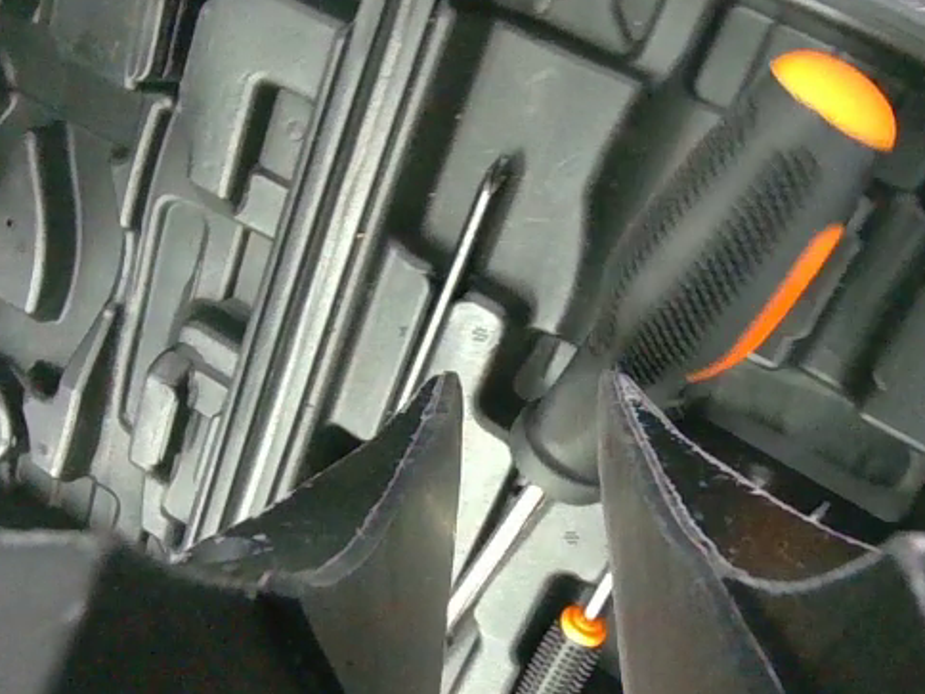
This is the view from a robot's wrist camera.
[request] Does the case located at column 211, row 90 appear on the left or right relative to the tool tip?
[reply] Confirmed: left.
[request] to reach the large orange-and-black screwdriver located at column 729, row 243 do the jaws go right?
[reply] Yes
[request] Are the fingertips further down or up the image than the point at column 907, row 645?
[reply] In the image, the fingertips appear further up.
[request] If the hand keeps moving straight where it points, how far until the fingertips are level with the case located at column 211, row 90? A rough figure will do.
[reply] 3 in more.
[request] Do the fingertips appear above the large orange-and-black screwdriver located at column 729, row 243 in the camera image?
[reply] No.
